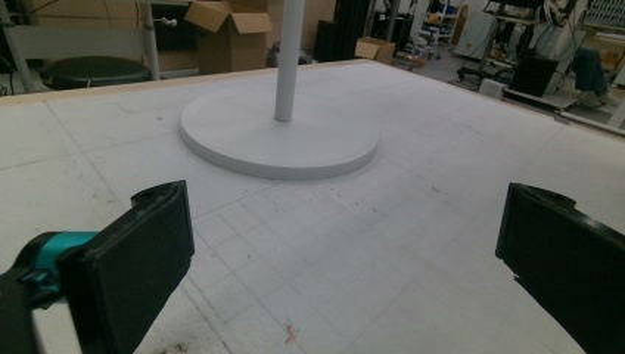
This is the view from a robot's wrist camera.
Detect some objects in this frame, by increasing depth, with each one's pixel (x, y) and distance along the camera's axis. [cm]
- white round stand: [239, 132], 30.9 cm
- black round stool: [89, 71], 102.6 cm
- office chair: [67, 40], 165.7 cm
- cardboard box: [232, 34], 206.5 cm
- cardboard box: [174, 59], 241.5 cm
- cardboard box: [367, 47], 252.1 cm
- cardboard box: [462, 18], 354.3 cm

